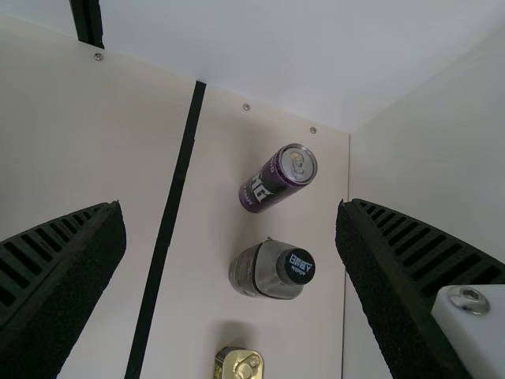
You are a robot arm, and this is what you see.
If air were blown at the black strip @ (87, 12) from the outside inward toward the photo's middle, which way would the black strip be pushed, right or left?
right
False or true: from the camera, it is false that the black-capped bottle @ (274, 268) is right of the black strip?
false
